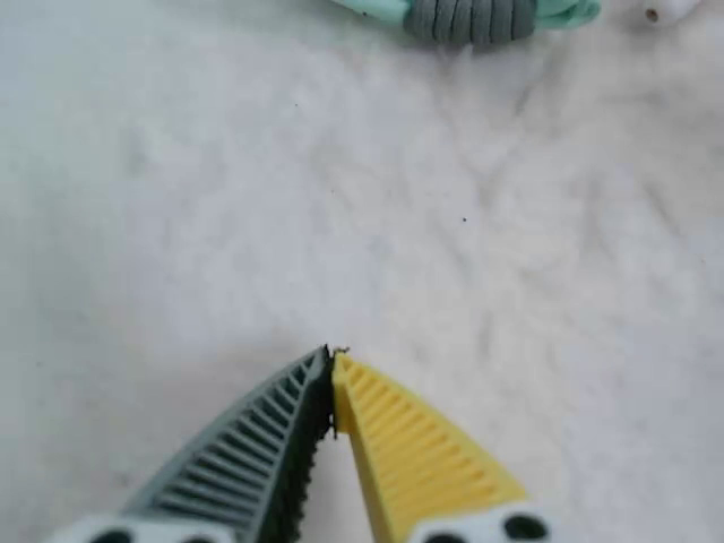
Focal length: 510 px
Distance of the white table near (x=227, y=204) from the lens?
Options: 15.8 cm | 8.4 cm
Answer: 15.8 cm
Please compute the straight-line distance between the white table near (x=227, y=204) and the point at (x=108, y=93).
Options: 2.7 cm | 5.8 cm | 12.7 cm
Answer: 5.8 cm
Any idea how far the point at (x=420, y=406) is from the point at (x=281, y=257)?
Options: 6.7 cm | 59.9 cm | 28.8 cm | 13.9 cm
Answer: 6.7 cm
